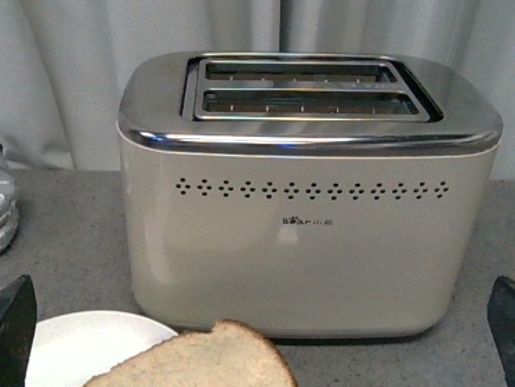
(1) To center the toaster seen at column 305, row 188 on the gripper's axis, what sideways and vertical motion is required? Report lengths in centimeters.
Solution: 5.3 centimetres to the right / 11.4 centimetres down
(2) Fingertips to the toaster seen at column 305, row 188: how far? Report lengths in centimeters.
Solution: 24.8 centimetres
